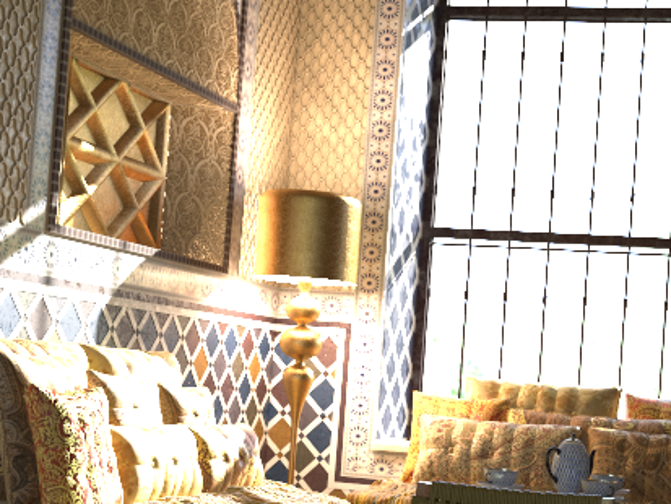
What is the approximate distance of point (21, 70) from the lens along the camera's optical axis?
7820 millimetres

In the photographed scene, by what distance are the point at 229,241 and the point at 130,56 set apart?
6.27 ft

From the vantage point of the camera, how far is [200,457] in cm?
835

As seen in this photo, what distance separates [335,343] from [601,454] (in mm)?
2455

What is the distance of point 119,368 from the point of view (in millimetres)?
8400

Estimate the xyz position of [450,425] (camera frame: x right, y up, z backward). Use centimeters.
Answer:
(82, -123, -1013)

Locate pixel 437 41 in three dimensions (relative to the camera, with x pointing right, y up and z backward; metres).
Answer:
(0.87, 1.75, -12.21)

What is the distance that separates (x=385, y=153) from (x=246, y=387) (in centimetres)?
210

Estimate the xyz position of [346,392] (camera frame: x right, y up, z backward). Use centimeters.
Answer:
(9, -109, -1113)

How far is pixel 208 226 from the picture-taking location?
1030cm

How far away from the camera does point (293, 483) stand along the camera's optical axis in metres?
10.4

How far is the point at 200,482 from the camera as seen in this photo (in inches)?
321

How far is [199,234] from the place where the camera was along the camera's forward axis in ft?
33.5

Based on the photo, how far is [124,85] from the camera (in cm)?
945

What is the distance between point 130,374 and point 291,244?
6.71 ft

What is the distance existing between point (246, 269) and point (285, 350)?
2.45 ft

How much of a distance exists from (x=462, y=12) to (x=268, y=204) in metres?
2.91

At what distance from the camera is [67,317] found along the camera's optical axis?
8341mm
